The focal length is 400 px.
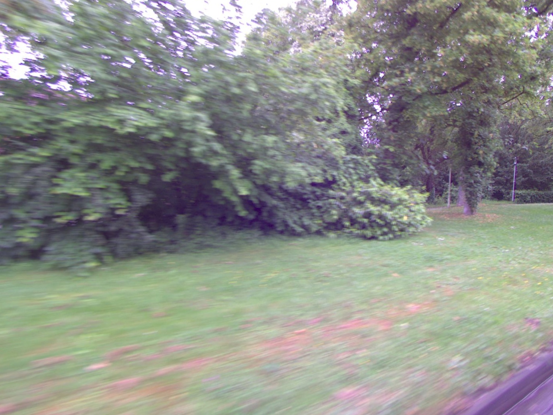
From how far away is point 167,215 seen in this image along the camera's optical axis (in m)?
9.92

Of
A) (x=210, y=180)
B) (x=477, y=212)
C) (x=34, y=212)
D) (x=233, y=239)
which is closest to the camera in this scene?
(x=34, y=212)

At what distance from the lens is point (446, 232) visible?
11.2 m

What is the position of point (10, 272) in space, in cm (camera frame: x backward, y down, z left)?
(-599, 90, 382)

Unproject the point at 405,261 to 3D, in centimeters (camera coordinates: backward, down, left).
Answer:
(-745, 99, -248)

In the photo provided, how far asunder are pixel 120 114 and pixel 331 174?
6.08 m

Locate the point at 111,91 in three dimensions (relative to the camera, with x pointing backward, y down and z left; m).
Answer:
(-6.09, -1.68, 2.46)

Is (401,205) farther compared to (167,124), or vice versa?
(401,205)

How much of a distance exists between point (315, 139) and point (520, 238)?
6.21 metres

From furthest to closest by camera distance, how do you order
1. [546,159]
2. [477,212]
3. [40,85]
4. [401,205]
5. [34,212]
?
1. [546,159]
2. [477,212]
3. [401,205]
4. [40,85]
5. [34,212]

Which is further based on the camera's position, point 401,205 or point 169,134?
point 401,205

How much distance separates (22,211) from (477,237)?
32.7 ft

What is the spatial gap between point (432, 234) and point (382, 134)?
4.38 m

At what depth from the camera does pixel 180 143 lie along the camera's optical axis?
651 centimetres

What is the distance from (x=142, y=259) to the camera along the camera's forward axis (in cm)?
715

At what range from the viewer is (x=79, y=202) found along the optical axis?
6215mm

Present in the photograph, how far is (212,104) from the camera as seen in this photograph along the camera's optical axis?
253 inches

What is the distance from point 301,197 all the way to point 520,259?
231 inches

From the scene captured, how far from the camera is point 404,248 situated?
8.60m

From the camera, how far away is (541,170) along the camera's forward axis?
37.4 meters

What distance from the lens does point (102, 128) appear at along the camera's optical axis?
6.52 meters

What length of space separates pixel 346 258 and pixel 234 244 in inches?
98.9

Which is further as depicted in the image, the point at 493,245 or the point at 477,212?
the point at 477,212
